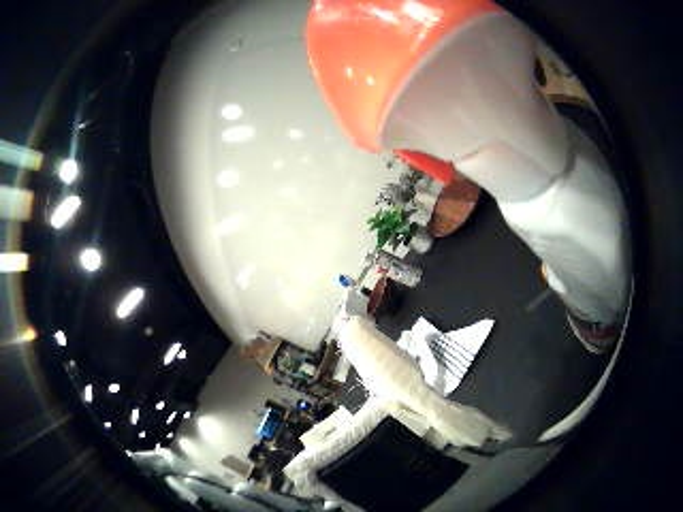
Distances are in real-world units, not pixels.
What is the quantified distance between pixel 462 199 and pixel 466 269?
0.208 meters

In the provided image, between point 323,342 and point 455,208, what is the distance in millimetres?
1782

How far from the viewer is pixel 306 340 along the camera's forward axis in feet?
6.344

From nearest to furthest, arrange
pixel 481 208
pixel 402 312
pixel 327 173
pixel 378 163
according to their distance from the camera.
1. pixel 481 208
2. pixel 402 312
3. pixel 378 163
4. pixel 327 173

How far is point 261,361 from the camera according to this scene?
74.39 inches

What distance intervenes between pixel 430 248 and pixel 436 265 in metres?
0.091

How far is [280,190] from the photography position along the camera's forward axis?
870mm

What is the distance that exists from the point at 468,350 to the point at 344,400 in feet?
2.171

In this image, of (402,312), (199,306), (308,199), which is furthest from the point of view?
(199,306)

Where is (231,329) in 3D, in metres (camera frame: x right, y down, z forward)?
(-2.888, 2.053, 3.574)

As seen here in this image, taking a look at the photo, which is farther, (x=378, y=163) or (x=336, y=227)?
(x=336, y=227)

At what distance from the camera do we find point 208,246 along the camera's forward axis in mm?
1630

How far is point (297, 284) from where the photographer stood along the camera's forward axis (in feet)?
4.266

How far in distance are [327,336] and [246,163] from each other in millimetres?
1740

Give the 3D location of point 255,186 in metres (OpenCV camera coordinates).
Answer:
(-0.532, -0.422, 0.906)

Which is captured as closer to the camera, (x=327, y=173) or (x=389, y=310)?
(x=389, y=310)

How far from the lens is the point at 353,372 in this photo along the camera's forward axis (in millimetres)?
681

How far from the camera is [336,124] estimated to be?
0.588 meters

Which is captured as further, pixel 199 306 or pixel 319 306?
pixel 199 306

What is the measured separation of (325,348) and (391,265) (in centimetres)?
151.8

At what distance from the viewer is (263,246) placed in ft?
3.888

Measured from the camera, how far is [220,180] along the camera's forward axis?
967mm

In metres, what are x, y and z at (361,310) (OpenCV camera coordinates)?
(0.116, 0.296, 0.805)
